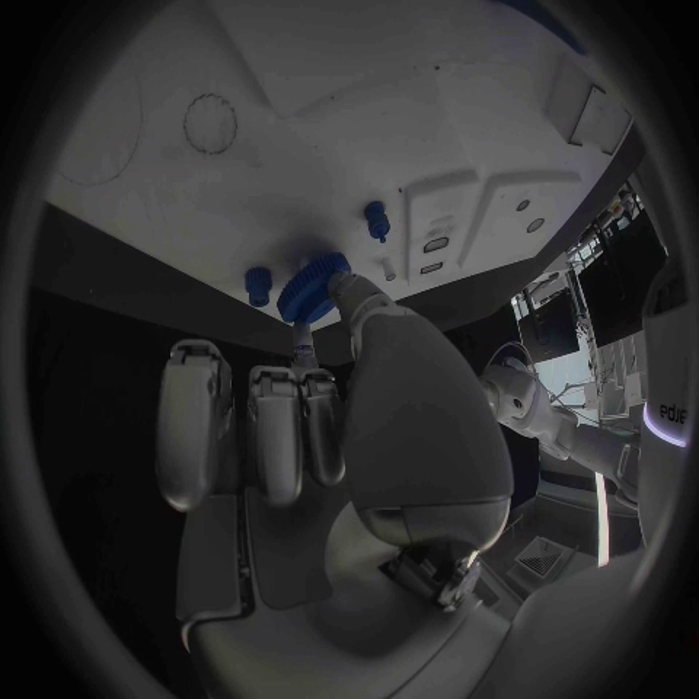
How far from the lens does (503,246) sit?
170 mm

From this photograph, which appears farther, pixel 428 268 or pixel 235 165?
pixel 428 268

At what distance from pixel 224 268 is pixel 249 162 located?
0.257 feet

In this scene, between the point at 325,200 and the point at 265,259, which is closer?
the point at 325,200

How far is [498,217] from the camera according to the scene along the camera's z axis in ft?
0.403

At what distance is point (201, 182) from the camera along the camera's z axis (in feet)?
0.222

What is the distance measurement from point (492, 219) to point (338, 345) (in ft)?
1.140

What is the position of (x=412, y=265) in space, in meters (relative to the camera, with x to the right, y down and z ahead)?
(0.068, -0.067, 0.180)

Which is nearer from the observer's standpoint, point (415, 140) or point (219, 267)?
point (415, 140)

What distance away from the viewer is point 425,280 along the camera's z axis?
22.0cm

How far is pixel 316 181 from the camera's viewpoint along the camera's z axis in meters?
0.091

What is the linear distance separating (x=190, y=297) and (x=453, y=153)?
22.3 cm

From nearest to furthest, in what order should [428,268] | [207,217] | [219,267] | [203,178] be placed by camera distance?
[203,178] < [207,217] < [219,267] < [428,268]

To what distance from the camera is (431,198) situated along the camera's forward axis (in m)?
0.106

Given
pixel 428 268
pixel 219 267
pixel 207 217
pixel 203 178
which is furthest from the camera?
pixel 428 268

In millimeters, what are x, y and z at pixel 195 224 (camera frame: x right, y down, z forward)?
(-89, -59, 87)

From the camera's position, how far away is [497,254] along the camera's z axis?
18.4 centimetres

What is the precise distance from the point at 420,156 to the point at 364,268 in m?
0.105

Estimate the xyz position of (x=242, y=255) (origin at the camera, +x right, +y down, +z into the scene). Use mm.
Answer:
(-75, -55, 124)

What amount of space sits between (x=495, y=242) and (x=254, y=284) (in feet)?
0.783

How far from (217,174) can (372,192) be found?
0.289 feet

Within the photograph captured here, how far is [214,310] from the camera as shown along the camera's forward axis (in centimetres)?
17.7

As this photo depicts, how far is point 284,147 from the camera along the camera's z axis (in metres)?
0.070
